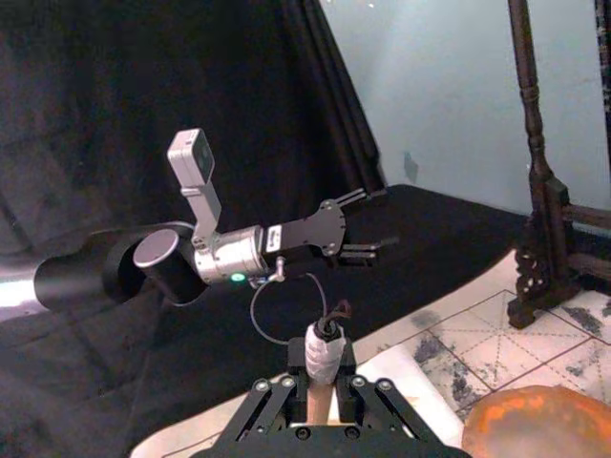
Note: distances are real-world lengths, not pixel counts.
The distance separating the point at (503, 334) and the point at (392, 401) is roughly 28.1 cm.
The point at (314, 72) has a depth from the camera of 90.6 cm.
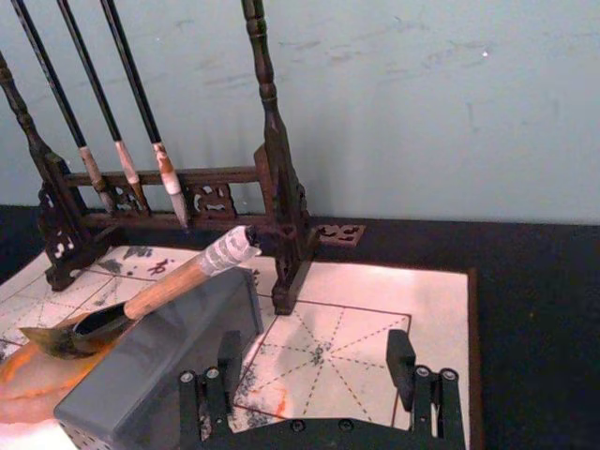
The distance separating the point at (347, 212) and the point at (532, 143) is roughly 18.6 cm.
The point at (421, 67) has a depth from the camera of 31.5 cm.
